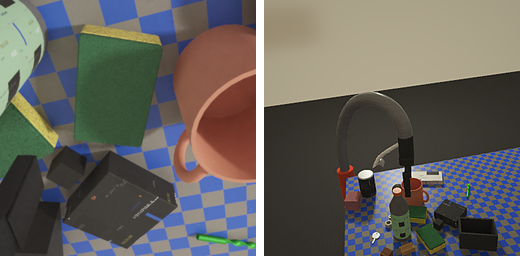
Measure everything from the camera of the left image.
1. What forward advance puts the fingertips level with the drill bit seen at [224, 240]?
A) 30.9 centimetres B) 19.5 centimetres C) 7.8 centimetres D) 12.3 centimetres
D
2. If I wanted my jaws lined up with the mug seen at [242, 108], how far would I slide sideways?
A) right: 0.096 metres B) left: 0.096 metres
A
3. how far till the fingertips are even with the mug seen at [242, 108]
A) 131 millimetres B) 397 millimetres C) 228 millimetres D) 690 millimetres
A
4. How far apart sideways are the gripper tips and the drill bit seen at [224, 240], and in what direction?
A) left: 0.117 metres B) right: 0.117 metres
B
